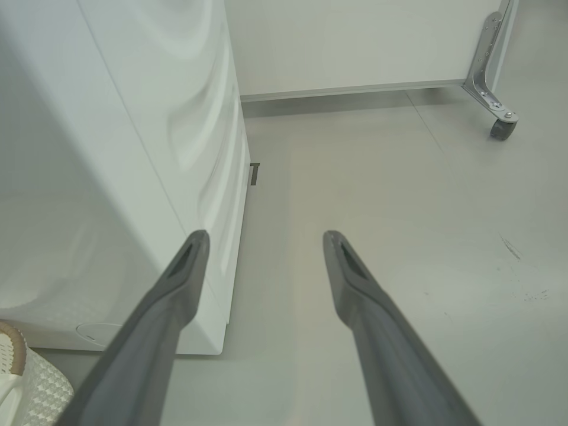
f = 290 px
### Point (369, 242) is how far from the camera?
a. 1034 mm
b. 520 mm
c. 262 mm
b. 520 mm

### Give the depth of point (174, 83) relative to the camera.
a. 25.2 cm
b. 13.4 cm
a. 25.2 cm

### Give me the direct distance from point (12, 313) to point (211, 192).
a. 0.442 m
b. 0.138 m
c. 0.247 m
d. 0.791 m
c. 0.247 m

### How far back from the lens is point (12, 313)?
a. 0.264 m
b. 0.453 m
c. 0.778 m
a. 0.264 m

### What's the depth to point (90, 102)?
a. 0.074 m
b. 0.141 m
b. 0.141 m

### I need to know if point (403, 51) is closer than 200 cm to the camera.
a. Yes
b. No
a. Yes

